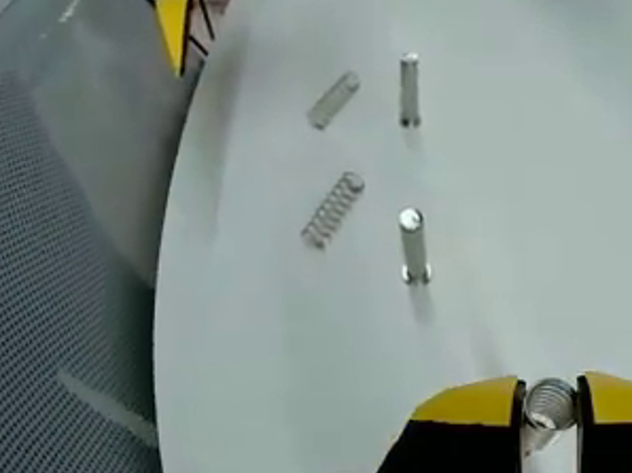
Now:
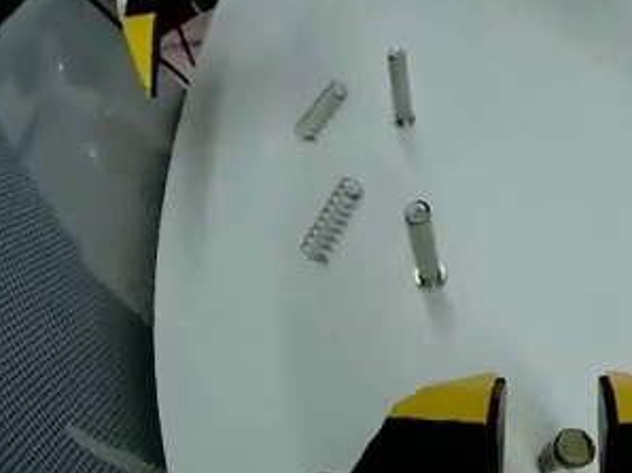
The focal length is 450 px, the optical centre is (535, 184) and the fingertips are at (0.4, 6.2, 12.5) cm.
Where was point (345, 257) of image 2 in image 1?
[342, 246]
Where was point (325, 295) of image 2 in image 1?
[321, 281]
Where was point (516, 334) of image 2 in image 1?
[493, 334]
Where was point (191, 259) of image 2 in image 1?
[199, 237]
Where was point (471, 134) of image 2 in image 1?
[473, 142]
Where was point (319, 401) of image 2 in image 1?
[307, 377]
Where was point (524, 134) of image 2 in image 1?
[523, 147]
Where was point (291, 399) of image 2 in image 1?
[282, 373]
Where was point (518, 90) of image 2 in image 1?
[523, 103]
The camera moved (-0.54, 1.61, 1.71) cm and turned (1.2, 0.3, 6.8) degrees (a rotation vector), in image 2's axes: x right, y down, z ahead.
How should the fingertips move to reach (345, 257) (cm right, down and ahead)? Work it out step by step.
Match in image 1: (342, 246)
Lens distortion: too large to triangulate
Depth ≈ 23.1 cm
Right of the camera ≈ -10.5 cm
Down from the camera ≈ 4.0 cm
From the fingertips = (right, down, depth) - fingertips = (-10.5, 4.0, 23.1) - (0.4, 6.2, 12.5) = (-10.9, -2.2, 10.6) cm
Between the fingers? no
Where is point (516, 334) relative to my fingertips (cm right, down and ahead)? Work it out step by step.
Match in image 1: (493, 334)
Lens distortion: too large to triangulate
Depth ≈ 21.4 cm
Right of the camera ≈ -1.0 cm
Down from the camera ≈ 7.4 cm
From the fingertips = (right, down, depth) - fingertips = (-1.0, 7.4, 21.4) - (0.4, 6.2, 12.5) = (-1.4, 1.2, 8.9) cm
Between the fingers? no
